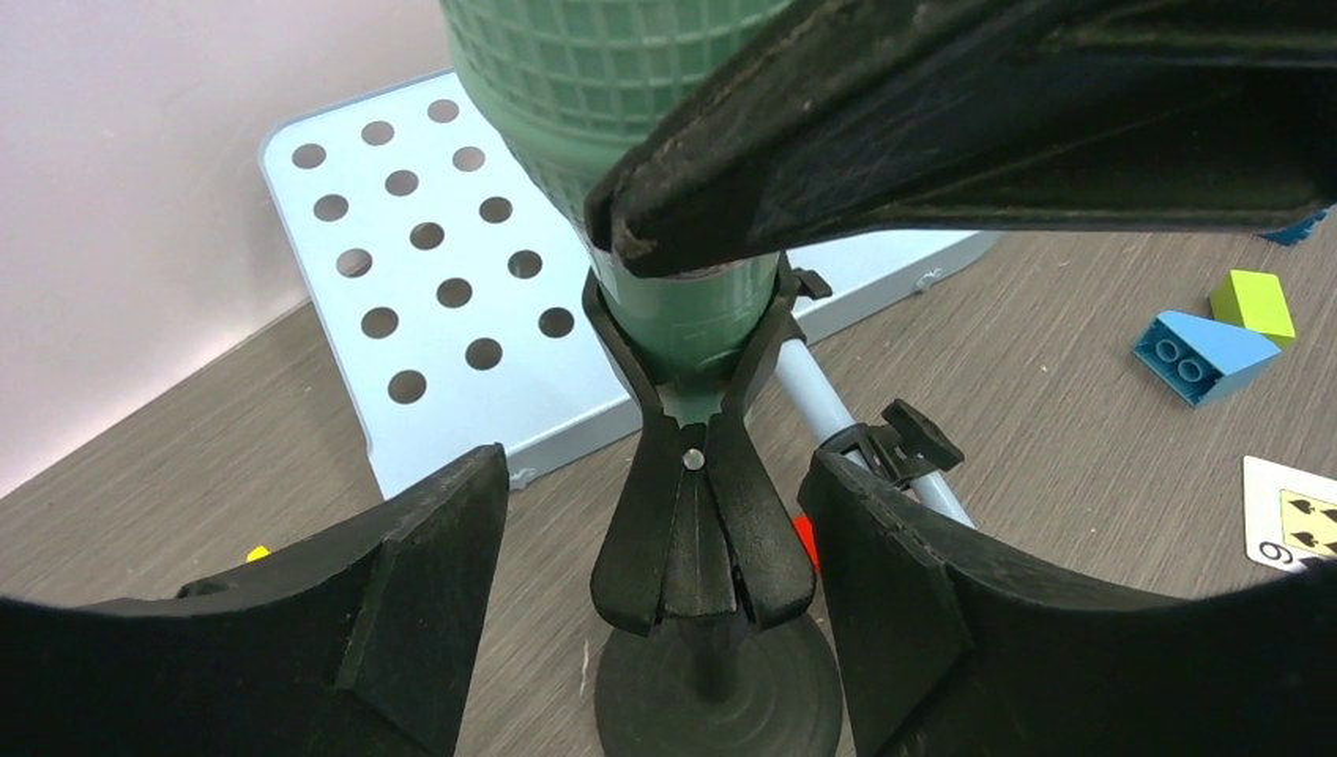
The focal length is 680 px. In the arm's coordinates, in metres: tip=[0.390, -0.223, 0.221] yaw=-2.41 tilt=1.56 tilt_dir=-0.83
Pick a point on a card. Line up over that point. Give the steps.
Card: at (1288, 495)
Going straight down, the gripper lands at: (653, 463)
Gap right in the picture ≈ 0.302 m
Gap up in the picture ≈ 0.093 m (measured parallel to the ground, though from here the point appears below the landing spot)
Picture right, in the arm's axes = (cos(yaw), sin(yaw)) = (cos(-2.41), sin(-2.41)) = (-0.744, -0.668)
Picture up, in the arm's axes = (-sin(yaw), cos(yaw)) = (0.668, -0.744)
Move = gap right × picture right + gap up × picture up = 0.302 × (-0.744, -0.668) + 0.093 × (0.668, -0.744) = (-0.163, -0.271) m
Goal = tip + move = (0.390, -0.223) + (-0.163, -0.271) = (0.227, -0.494) m
Distance to move = √((-0.163)² + (-0.271)²) = 0.316 m
Lined up to begin with (within 0.02 m)? 0.316 ≥ 0.02, so no
